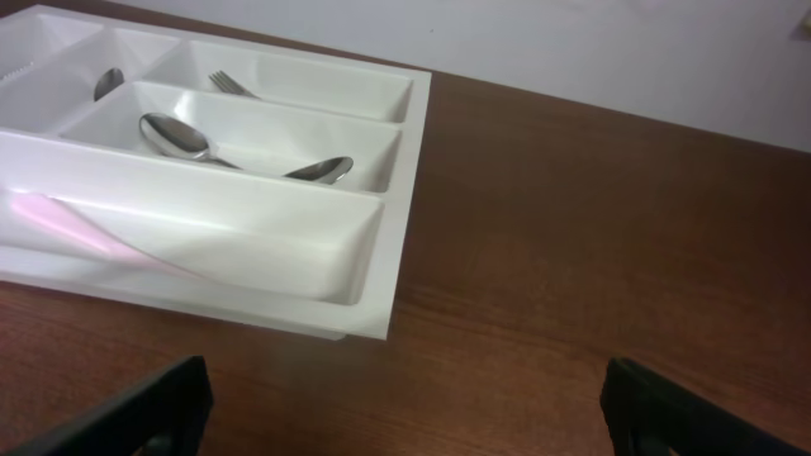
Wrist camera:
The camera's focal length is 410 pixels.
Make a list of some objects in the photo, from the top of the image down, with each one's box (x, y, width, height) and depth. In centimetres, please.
white cutlery tray: [0, 6, 431, 332]; 30.7 cm
metal spoon: [94, 67, 30, 34]; 41.8 cm
metal fork: [209, 71, 51, 28]; 44.9 cm
metal spoon: [139, 113, 100, 57]; 35.2 cm
metal spoon: [285, 157, 69, 28]; 35.1 cm
pink plastic utensil: [10, 193, 194, 86]; 29.0 cm

